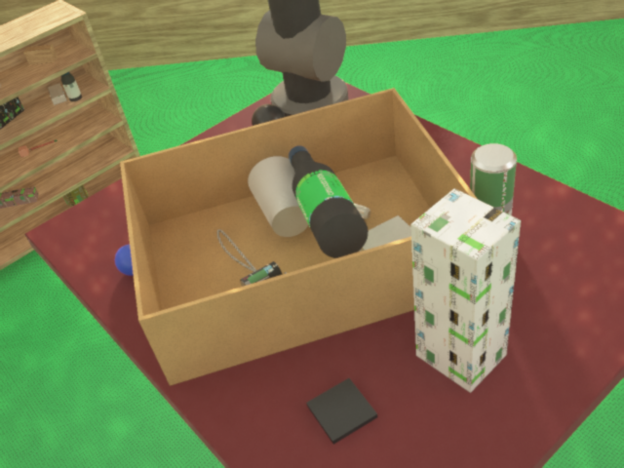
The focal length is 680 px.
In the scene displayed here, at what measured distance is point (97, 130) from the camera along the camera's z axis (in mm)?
2462

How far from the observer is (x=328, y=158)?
40.20 inches

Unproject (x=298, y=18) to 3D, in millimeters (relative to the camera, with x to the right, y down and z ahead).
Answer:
(-20, -327, 1030)

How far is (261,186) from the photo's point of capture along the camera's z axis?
0.942m

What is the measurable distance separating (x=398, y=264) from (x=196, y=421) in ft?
0.939

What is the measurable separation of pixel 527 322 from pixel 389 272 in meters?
0.176

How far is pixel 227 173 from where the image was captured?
98.8cm

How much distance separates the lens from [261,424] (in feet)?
2.441

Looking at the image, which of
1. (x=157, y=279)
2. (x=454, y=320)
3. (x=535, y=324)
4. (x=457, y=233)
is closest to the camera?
(x=457, y=233)

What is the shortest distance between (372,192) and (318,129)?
0.400ft

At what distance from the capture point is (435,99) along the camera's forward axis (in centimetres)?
283.4

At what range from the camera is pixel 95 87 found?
241.1cm

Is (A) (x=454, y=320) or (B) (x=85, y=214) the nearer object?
(A) (x=454, y=320)

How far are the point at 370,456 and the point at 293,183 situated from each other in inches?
13.88

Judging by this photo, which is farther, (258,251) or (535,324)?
(258,251)

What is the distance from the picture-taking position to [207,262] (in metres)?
0.936

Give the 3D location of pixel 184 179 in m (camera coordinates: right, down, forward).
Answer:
(-0.183, -0.078, 0.975)
